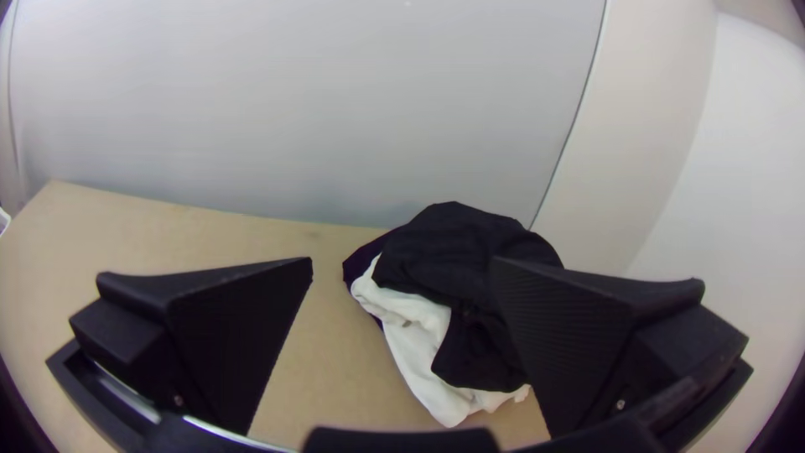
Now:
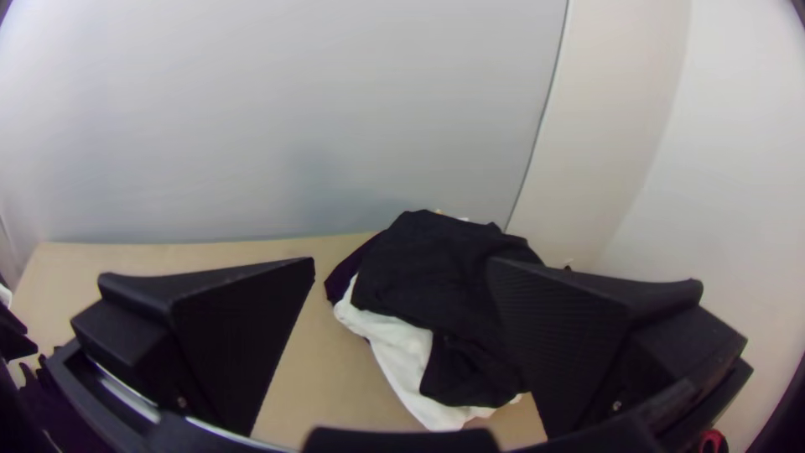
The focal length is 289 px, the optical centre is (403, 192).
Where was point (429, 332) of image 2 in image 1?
[448, 309]
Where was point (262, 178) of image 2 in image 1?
[295, 159]
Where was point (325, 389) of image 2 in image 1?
[329, 365]
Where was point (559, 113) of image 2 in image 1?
[580, 143]
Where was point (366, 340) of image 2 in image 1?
[379, 320]
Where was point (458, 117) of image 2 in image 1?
[487, 132]
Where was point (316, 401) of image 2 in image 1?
[317, 376]
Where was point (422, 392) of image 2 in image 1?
[432, 370]
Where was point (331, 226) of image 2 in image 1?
[352, 220]
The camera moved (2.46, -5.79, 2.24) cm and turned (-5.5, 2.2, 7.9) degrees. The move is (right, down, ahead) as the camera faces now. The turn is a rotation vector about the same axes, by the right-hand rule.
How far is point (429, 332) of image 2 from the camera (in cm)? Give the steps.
In image 1: (448, 309)
Lens distortion: too large to triangulate
Depth ≈ 28.5 cm
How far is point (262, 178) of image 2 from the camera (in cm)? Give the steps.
In image 1: (295, 159)
Lens distortion: too large to triangulate
Depth ≈ 50.5 cm
